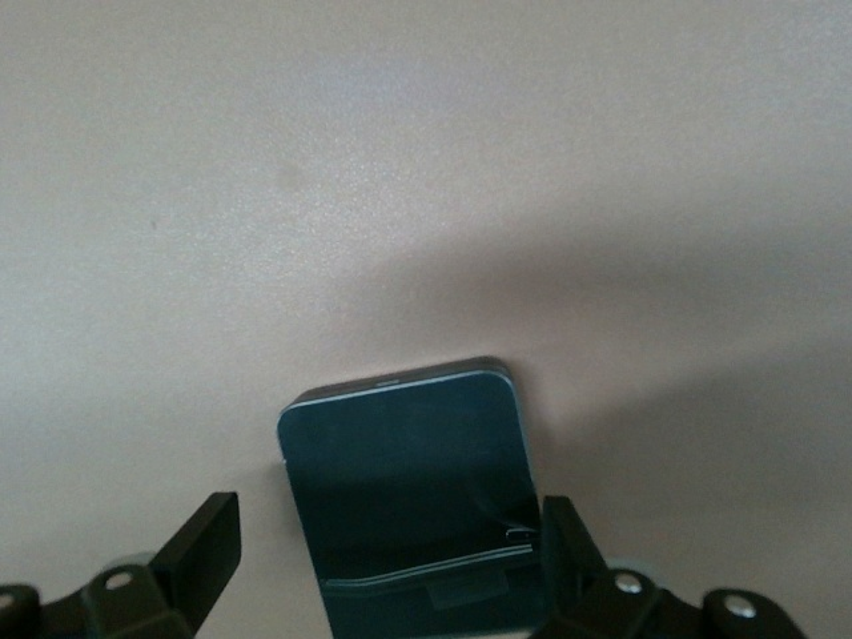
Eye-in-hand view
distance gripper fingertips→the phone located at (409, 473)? 0.8 inches
